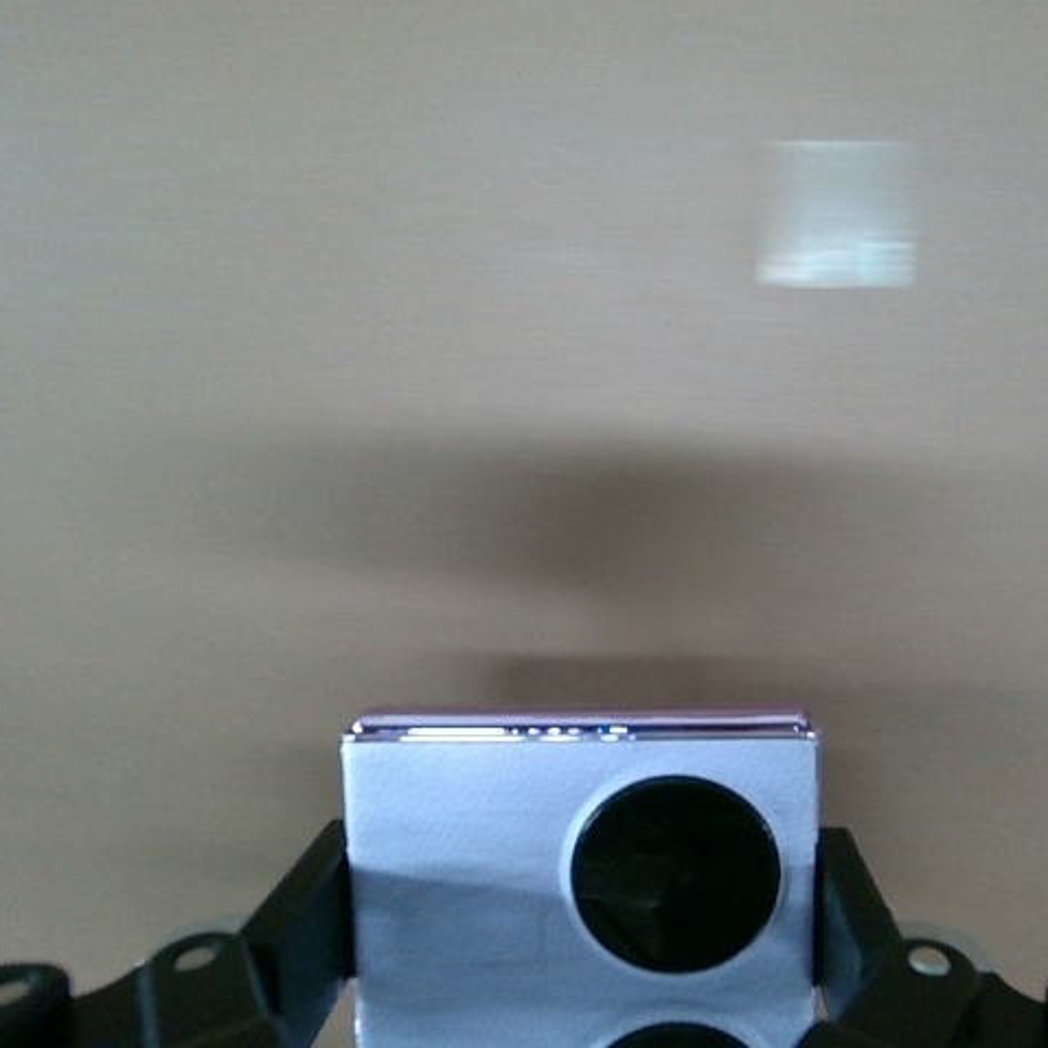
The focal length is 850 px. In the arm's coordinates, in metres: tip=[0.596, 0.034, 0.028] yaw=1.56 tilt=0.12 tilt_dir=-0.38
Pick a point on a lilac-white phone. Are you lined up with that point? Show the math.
Lilac-white phone: pixel (584, 843)
Spot straight below the gripper: (589, 852)
Error right in the image: about 0.004 m
Error up in the image: about 0.022 m
Image right, in the arm's axes = (cos(yaw), sin(yaw)) = (cos(1.56), sin(1.56)) = (0.011, 1.000)
Image up, in the arm's axes = (-sin(yaw), cos(yaw)) = (-1.000, 0.011)
Move = error right * image right + error up * image up = 0.004 * (0.011, 1.000) + 0.022 * (-1.000, 0.011) = (-0.022, 0.004) m
Target = tip + move = (0.596, 0.034) + (-0.022, 0.004) = (0.574, 0.038) m
Distance to move = sqrt((-0.022)^2 + 0.004^2) = 0.022 m
Lined up (within 0.02 m)? 0.022 >= 0.02, so no
